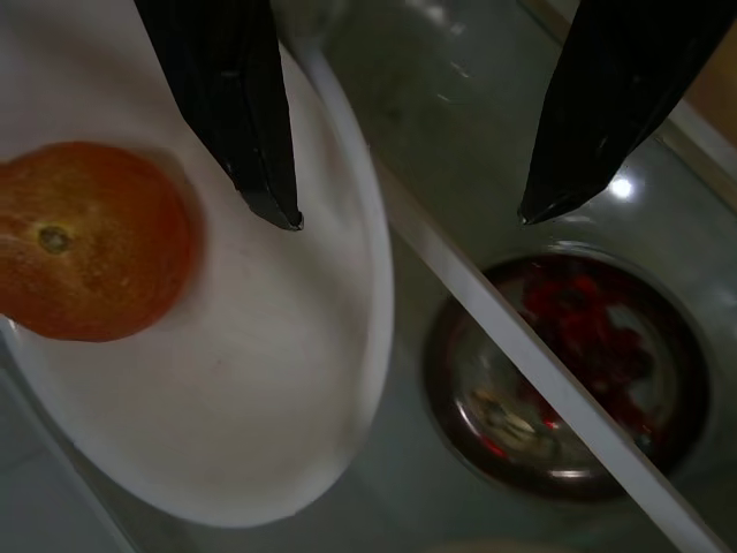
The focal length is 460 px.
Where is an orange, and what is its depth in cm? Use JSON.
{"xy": [86, 242], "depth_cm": 13.3}
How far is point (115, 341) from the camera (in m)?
0.173
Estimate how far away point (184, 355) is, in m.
0.172
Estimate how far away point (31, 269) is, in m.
0.131
